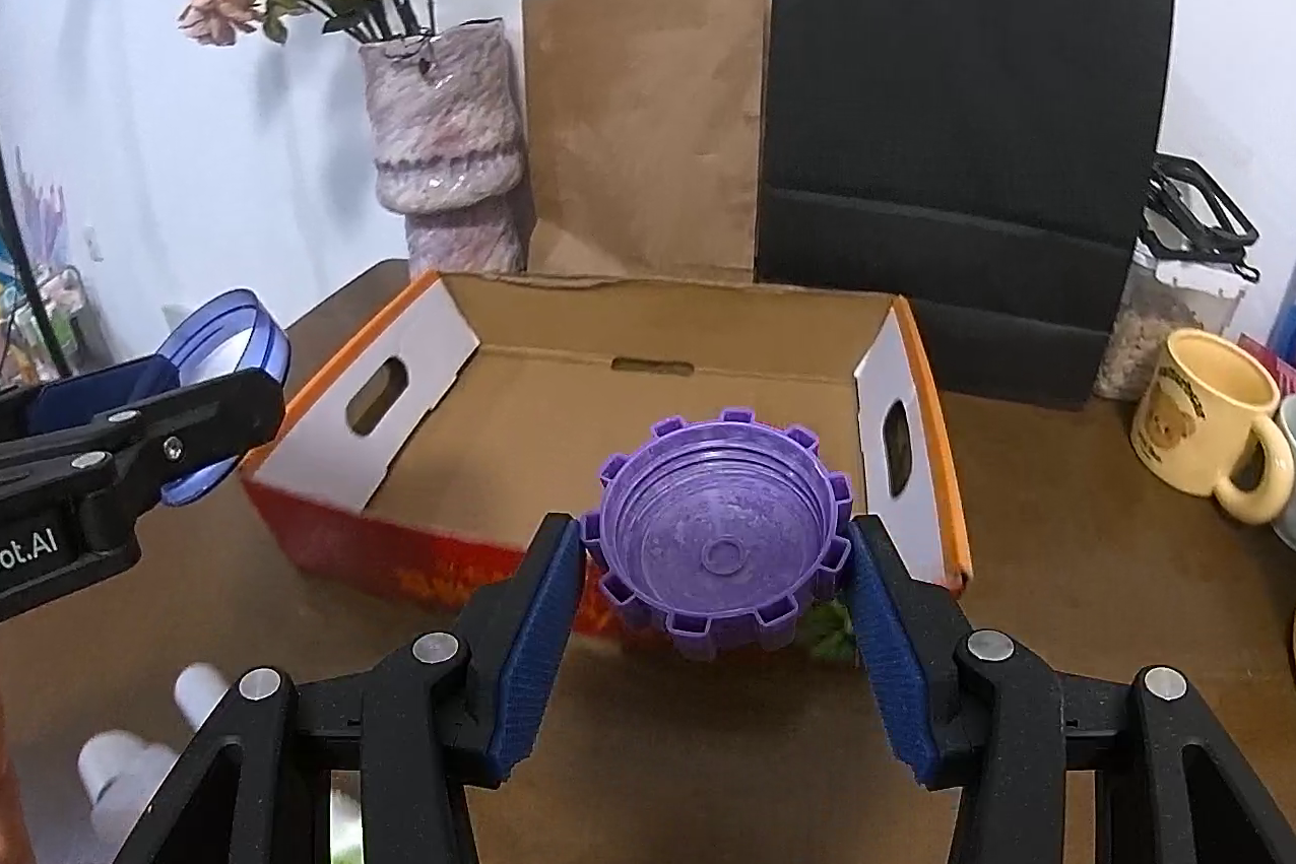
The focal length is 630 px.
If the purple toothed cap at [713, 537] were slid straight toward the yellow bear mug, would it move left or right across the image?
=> right
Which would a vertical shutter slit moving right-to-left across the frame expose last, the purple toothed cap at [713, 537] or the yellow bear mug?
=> the purple toothed cap
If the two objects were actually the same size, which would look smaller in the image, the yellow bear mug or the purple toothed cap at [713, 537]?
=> the yellow bear mug
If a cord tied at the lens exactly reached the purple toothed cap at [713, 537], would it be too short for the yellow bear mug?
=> yes
